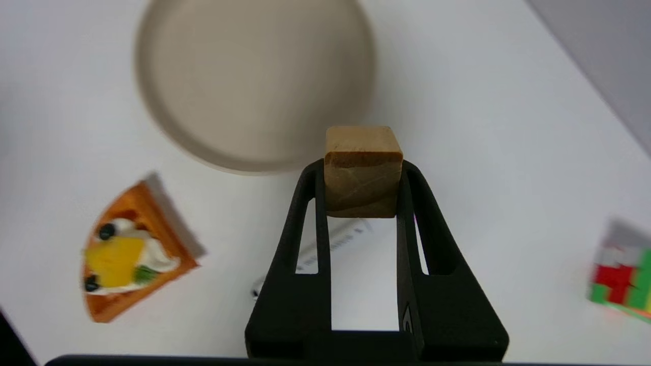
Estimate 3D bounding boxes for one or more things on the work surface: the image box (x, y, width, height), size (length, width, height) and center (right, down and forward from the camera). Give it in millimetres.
- toy pizza slice: [82, 181, 116, 141]; [84, 81, 58]; [-163, 56, 267] mm

